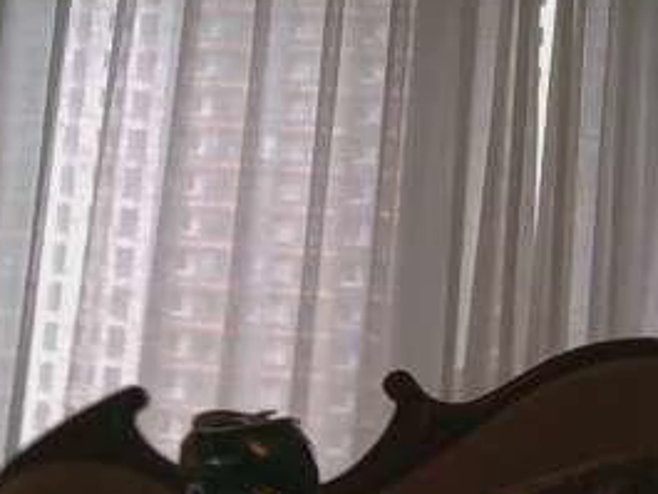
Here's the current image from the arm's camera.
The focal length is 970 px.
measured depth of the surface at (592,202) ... 2500 mm
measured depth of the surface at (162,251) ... 2636 mm
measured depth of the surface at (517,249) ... 2502 mm
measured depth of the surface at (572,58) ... 2575 mm
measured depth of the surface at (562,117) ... 2551 mm
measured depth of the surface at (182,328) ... 2591 mm
